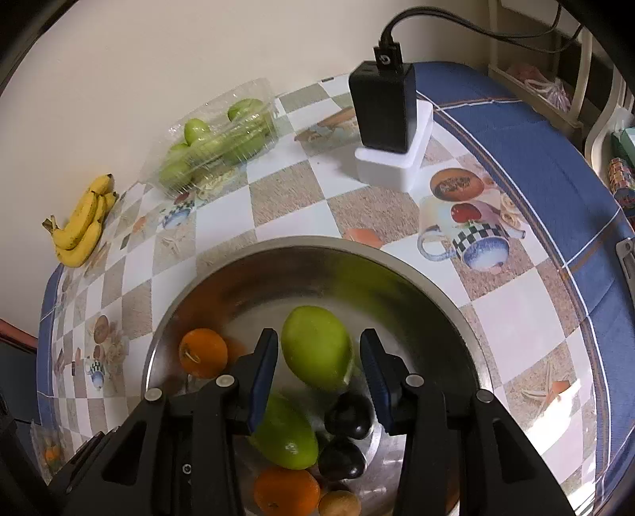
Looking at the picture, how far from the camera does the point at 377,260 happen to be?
13.3 cm

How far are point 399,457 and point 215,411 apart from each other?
120 millimetres

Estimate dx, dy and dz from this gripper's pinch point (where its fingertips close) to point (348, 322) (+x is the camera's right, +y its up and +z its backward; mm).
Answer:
(20, 4, -26)

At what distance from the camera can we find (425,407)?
63 millimetres

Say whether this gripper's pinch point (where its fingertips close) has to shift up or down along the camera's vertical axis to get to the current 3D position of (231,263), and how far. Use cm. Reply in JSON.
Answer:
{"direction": "up", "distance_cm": 4.3}

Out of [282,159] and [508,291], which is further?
[282,159]

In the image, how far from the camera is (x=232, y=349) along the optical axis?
0.555 ft

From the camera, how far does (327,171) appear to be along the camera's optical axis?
0.707 ft

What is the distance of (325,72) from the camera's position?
295 millimetres

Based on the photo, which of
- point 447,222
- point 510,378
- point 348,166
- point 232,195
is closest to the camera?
point 510,378

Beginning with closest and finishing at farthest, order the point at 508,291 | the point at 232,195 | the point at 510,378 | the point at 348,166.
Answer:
the point at 510,378 < the point at 508,291 < the point at 348,166 < the point at 232,195

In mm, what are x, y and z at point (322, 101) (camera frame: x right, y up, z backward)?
(8, 236, -275)

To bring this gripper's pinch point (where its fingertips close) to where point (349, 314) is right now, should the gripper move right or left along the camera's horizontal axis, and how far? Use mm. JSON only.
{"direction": "right", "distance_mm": 20}

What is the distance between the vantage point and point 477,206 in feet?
0.53

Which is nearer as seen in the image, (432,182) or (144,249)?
(432,182)

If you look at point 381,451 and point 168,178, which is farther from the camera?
point 168,178

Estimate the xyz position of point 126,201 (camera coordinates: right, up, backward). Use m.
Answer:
(-0.357, 0.135, -0.339)

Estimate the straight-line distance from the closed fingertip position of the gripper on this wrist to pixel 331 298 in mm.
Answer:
39

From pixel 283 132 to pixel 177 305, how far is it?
0.754 ft

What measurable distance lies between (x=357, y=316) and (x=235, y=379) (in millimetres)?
95

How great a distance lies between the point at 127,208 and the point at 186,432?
41.6cm

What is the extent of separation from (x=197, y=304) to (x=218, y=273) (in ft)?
0.10

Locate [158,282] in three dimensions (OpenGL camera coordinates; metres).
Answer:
(-0.168, -0.010, -0.220)

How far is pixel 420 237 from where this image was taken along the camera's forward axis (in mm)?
166

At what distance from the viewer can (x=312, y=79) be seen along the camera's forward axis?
0.990ft

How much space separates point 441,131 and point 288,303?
0.23 meters

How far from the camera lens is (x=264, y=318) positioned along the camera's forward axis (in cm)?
17.2
